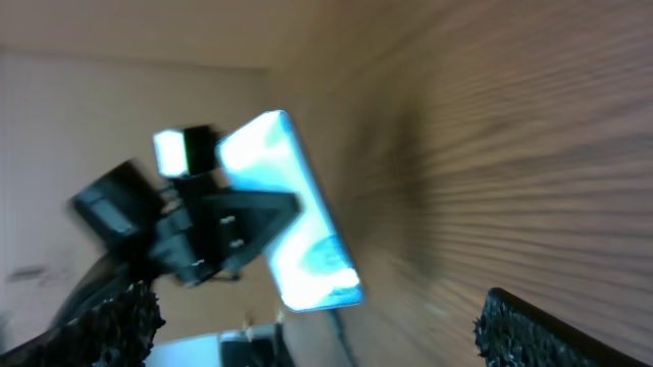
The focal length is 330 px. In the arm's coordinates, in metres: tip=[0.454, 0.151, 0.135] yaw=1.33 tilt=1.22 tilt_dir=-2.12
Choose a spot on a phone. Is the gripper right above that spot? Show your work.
Phone: pixel (259, 152)
Spot straight below the gripper: (630, 245)
Offset right in the image ~ -0.172 m
Offset up in the image ~ 0.034 m
Image right, in the arm's axes = (cos(yaw), sin(yaw)) = (cos(1.33), sin(1.33)) = (0.238, 0.971)
Image up, in the arm's axes = (-sin(yaw), cos(yaw)) = (-0.971, 0.238)
Move = offset right * image right + offset up * image up = -0.172 * (0.238, 0.971) + 0.034 * (-0.971, 0.238) = (-0.074, -0.159) m
New position = tip + move = (0.454, 0.151) + (-0.074, -0.159) = (0.380, -0.008) m
Length of the move = sqrt((-0.074)**2 + (-0.159)**2) = 0.175 m
Lined up (within 0.02 m)? 0.175 >= 0.02, so no
